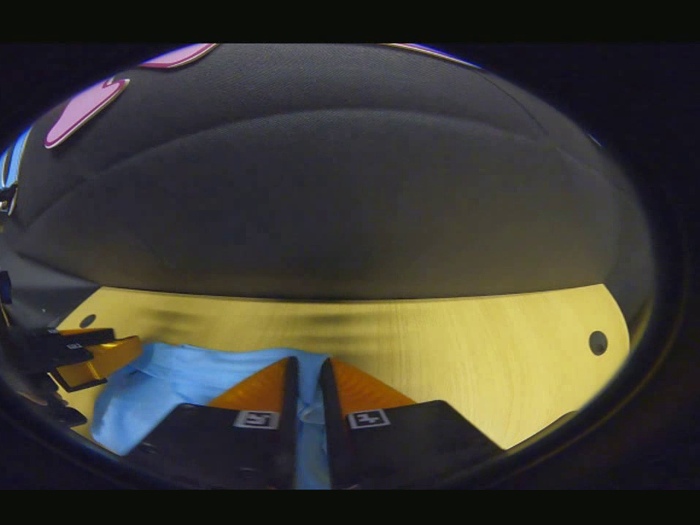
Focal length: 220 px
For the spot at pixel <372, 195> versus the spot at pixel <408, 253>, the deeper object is the spot at pixel <408, 253>.
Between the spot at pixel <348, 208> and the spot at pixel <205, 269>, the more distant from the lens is the spot at pixel <205, 269>.
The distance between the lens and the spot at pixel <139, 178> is 110 millimeters.
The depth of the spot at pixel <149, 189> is 125 millimeters.
